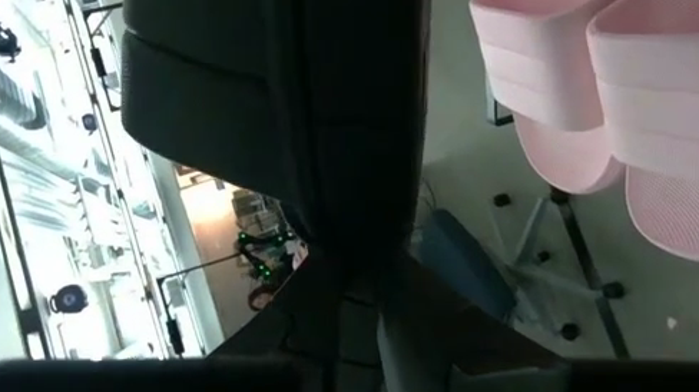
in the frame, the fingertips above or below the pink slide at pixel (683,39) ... below
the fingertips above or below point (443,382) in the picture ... above
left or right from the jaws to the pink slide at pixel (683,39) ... right
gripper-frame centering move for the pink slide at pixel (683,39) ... right 12.1 centimetres and up 4.9 centimetres
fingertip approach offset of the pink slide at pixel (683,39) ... 8.0 centimetres
